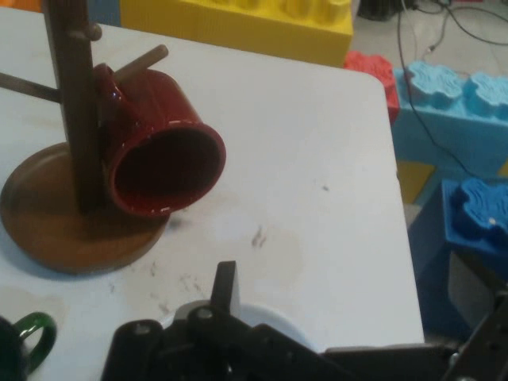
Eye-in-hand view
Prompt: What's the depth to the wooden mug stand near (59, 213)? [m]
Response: 0.436 m.

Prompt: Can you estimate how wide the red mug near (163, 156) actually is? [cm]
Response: 9.5 cm.

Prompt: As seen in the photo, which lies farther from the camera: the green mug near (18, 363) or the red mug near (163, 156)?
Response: The red mug.

